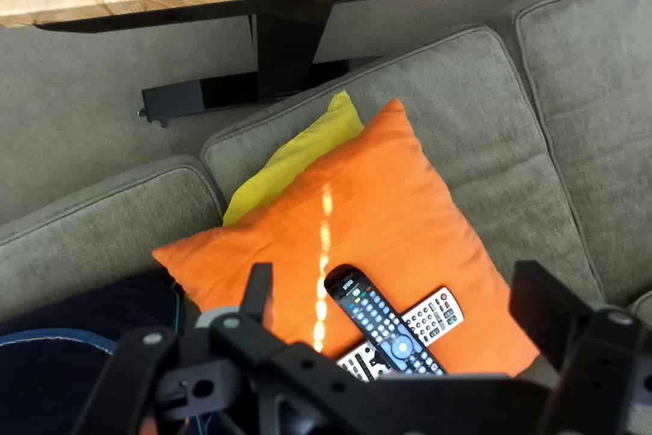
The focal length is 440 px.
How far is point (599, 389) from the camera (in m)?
0.083
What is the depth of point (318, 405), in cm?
8.1
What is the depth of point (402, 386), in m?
0.094
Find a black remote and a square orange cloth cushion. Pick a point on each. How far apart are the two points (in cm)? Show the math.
Black remote: at (349, 287), depth ~ 50.3 cm
Square orange cloth cushion: at (366, 213), depth ~ 53.3 cm
Offset in the image plane ~ 8.8 cm
Depth offset = 53.3 - 50.3 = 3.0 cm
Distance = sqrt(offset in the image plane**2 + depth offset**2) = sqrt(8.8**2 + 3.0**2) = 9.3 cm
